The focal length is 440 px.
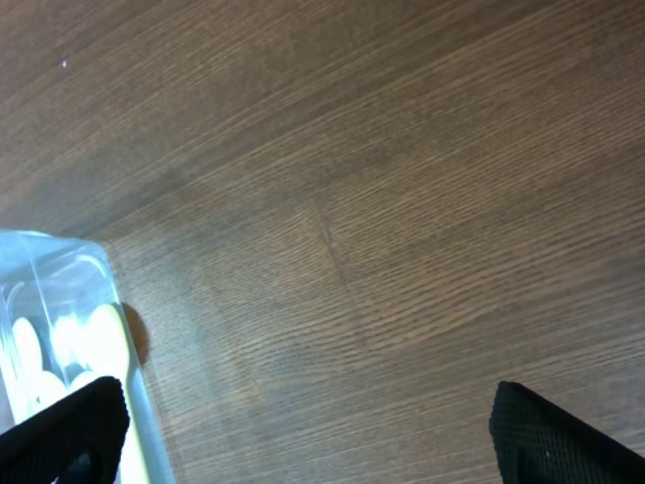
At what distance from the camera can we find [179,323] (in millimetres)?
287

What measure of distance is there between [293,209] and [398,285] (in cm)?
7.8

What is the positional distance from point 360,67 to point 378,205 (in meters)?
0.083

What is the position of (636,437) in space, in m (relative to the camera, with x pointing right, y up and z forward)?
(0.155, -0.096, 0.219)

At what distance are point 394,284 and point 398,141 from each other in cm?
8.2

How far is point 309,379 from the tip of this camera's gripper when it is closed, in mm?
174

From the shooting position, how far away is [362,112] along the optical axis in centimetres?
26.0

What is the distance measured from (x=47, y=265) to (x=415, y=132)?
0.903 feet

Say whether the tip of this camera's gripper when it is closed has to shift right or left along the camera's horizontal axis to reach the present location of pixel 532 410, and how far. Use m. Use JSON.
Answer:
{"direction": "right", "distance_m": 0.041}

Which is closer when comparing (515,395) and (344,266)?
(515,395)

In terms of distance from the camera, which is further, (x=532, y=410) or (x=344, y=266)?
(x=344, y=266)

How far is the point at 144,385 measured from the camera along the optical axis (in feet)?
0.959

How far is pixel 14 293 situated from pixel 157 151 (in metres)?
0.160

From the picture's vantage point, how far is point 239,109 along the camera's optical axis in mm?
281

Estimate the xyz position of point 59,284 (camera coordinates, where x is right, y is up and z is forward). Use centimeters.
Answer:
(-19.2, -3.1, 31.1)

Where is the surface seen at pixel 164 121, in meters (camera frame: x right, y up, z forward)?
(-0.109, 0.083, 0.295)

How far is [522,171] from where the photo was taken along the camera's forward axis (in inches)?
9.30

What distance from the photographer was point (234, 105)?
28.2 centimetres

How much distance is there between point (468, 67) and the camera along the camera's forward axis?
0.245 m

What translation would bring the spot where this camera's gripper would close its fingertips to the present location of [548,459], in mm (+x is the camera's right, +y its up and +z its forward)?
(41, -2, -21)

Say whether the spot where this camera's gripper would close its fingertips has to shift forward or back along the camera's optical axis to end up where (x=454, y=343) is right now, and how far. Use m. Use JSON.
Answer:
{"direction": "forward", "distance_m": 0.147}

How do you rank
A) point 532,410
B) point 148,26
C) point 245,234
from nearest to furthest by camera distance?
point 532,410 < point 245,234 < point 148,26

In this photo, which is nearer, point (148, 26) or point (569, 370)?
point (569, 370)

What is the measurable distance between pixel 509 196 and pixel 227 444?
225 millimetres

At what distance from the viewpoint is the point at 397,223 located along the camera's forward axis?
252mm

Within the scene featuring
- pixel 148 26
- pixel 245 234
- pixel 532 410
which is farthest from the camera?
pixel 148 26

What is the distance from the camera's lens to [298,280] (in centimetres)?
26.6
